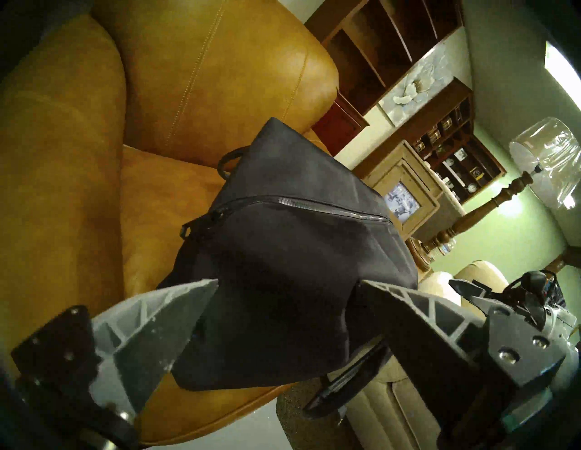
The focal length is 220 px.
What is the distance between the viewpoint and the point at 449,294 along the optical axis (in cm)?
89.0

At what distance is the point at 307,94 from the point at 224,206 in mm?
647

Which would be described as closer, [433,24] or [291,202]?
[291,202]

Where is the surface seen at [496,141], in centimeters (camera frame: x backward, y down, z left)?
(-347.2, -157.4, -395.7)

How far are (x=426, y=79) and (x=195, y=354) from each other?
3.358 meters

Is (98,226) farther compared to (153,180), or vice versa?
(153,180)

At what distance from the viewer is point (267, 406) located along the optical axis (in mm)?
685

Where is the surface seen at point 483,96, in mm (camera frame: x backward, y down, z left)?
(-2782, -2016, -3067)

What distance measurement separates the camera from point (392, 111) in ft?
8.815

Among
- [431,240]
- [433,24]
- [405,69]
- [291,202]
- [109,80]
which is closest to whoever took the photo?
[291,202]

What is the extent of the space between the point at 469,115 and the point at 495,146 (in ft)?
3.991

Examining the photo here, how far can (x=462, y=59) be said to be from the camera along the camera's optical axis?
224.1cm

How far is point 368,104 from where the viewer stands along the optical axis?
6.493 ft

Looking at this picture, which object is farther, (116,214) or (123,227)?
(123,227)

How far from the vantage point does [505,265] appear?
3.378 metres

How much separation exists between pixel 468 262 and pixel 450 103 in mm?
2939

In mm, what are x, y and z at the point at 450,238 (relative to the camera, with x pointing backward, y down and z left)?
(-1010, 73, -797)

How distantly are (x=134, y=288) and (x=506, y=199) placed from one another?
133.3 centimetres

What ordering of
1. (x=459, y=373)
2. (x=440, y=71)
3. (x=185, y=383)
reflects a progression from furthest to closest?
1. (x=440, y=71)
2. (x=185, y=383)
3. (x=459, y=373)

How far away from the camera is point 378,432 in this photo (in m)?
0.751

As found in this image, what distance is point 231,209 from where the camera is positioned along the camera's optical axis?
164 millimetres

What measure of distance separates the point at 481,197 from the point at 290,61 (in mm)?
4798

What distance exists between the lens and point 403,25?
5.157 ft
